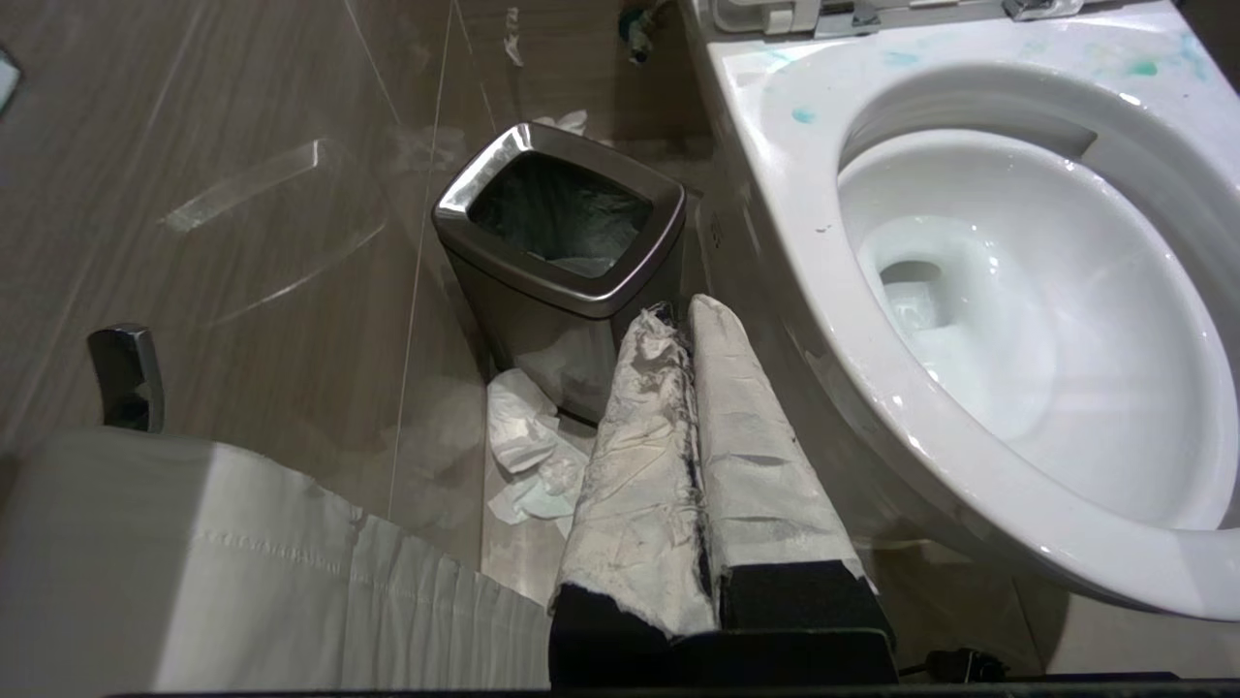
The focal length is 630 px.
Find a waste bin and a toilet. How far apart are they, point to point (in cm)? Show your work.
Waste bin: pixel (557, 216), depth ≈ 75.0 cm
Toilet: pixel (971, 211), depth ≈ 60.0 cm
Gap across the image ≈ 41.3 cm
Depth gap = 75.0 − 60.0 = 15.0 cm
Distance = √(gap across the image² + depth gap²) = √(41.3² + 15.0²) = 43.9 cm
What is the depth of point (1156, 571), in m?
0.325
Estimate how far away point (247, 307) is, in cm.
34.0
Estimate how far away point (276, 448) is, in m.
0.350
